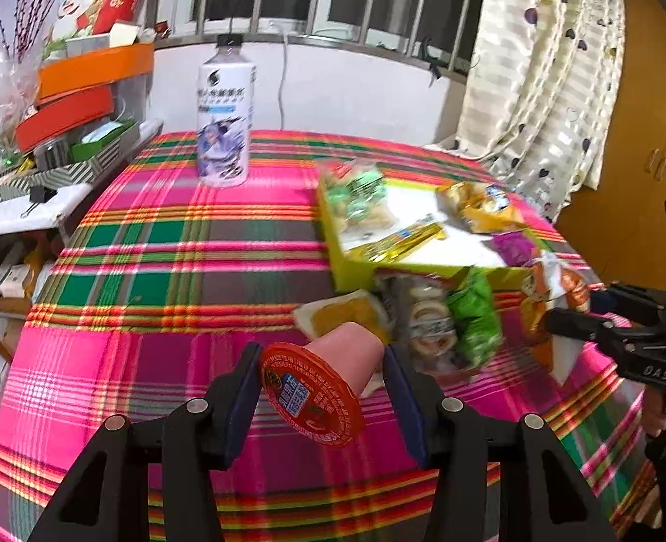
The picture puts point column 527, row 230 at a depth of 33.1 cm.
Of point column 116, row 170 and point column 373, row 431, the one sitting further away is point column 116, row 170.
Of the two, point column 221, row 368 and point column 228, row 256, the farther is point column 228, row 256.
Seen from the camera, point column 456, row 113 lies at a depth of 74.5 cm.
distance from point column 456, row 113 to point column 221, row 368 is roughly 92.1 cm
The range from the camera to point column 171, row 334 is 17.0 cm.
